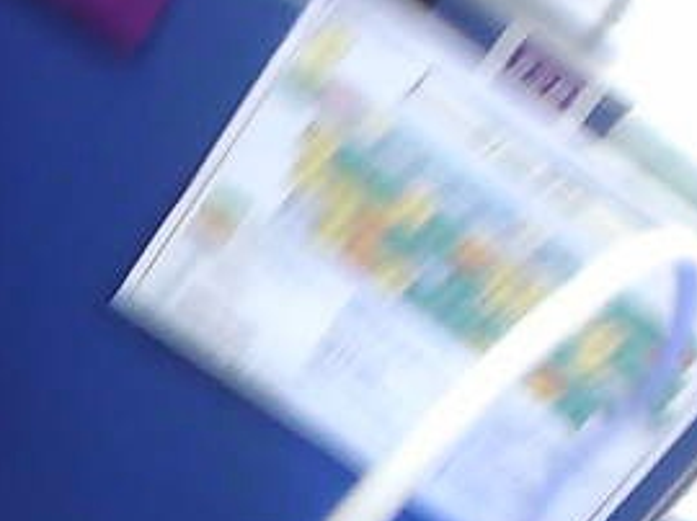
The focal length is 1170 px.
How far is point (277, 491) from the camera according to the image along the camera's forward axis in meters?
0.668

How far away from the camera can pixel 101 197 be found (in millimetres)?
651

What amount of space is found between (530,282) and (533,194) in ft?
0.153

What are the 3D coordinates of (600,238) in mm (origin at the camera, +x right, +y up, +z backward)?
(130, 11, -608)

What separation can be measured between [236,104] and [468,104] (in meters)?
0.123

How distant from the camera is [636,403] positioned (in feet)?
2.015

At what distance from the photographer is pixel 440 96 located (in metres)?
0.606

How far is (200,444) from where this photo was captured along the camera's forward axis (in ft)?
2.205

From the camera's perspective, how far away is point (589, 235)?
60.8 centimetres

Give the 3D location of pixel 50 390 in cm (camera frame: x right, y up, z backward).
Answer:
(-17.5, -7.7, -68.4)

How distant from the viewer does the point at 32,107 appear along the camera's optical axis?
0.647m

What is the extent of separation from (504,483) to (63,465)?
0.261 m

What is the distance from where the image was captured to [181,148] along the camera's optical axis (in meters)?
0.636

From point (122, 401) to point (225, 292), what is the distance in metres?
0.093
